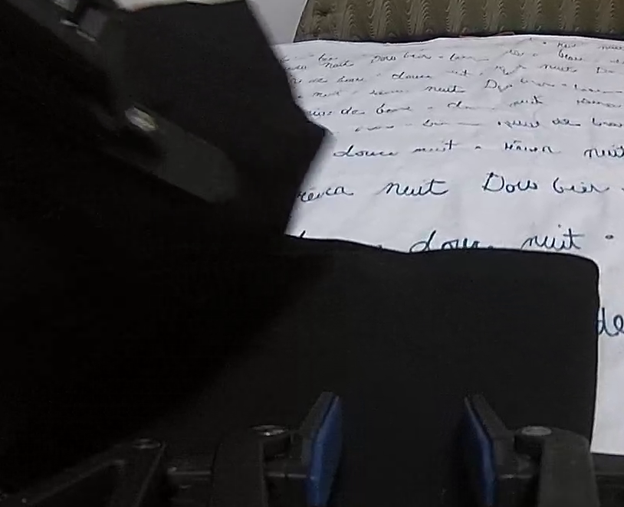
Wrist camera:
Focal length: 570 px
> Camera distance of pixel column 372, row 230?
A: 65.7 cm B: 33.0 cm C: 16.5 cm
B
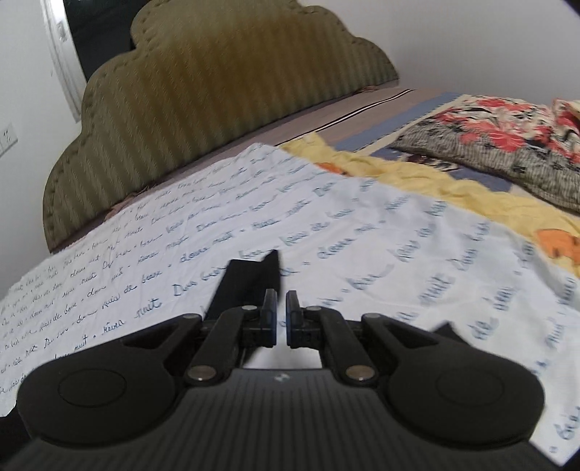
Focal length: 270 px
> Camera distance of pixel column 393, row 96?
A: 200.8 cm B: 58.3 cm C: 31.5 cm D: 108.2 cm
D
